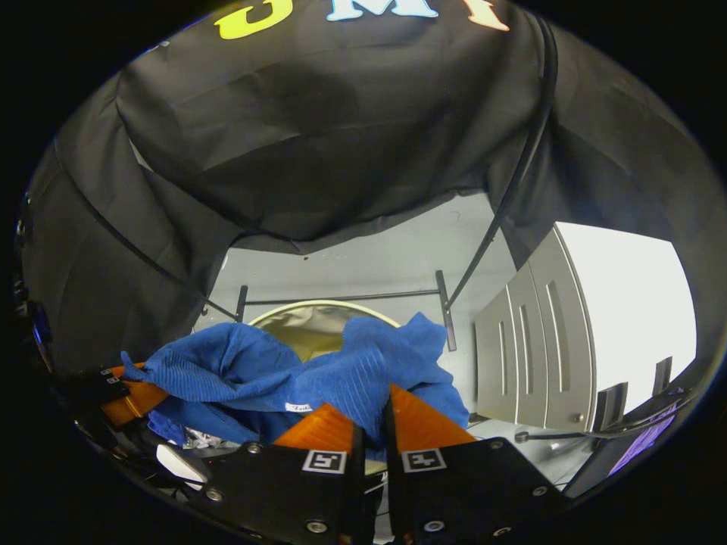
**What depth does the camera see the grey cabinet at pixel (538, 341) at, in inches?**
14.4 inches.

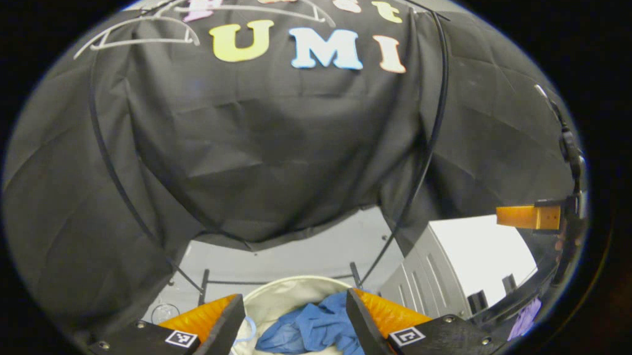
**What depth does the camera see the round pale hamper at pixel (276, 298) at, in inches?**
19.2 inches.

